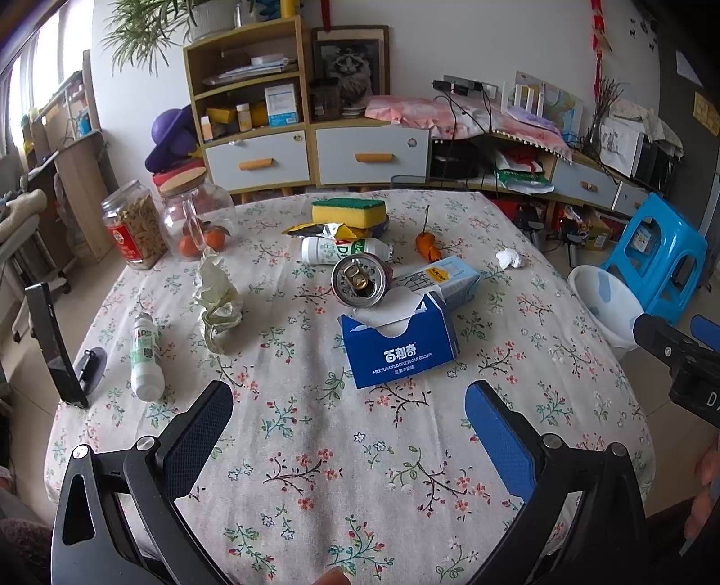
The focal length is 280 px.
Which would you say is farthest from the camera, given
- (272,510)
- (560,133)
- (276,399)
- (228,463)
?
(560,133)

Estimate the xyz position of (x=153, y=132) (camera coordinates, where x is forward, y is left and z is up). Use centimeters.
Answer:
(74.1, 81.2, 69.7)

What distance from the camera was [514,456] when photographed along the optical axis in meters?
0.07

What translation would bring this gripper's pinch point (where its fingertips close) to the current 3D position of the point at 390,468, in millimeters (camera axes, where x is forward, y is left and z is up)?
(59, -31, -96)

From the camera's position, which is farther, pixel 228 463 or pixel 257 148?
pixel 257 148

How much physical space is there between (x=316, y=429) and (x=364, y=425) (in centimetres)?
4.1

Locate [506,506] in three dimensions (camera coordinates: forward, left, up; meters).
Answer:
(0.152, -0.126, -0.165)

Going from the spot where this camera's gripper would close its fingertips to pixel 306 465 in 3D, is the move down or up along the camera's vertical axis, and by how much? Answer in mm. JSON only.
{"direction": "down", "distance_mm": 95}

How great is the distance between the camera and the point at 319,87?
0.71 m

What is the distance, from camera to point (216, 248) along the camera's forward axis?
1.334 ft

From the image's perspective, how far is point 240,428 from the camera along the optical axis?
0.697ft

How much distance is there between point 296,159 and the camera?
83.4cm

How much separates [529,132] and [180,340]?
4.033 ft

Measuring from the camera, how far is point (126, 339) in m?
0.28

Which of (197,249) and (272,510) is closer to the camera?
(272,510)

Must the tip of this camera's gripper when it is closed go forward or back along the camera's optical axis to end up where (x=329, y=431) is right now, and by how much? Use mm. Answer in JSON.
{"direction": "forward", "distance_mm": 85}

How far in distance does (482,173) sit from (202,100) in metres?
1.08

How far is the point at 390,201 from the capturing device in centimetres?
50.3

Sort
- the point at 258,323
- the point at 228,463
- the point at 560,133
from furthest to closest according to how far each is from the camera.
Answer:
the point at 560,133 > the point at 258,323 > the point at 228,463

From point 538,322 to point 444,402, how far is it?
0.17m

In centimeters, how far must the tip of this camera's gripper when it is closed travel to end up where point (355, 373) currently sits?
9.8

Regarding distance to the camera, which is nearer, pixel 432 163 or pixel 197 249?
pixel 197 249

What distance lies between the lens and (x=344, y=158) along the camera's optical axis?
2.741 ft

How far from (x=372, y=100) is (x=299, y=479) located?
1.10 metres

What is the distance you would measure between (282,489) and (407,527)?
0.10m

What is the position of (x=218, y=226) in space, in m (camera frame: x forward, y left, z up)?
(0.400, 0.217, 0.125)

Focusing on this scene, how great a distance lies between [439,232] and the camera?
1.394 ft
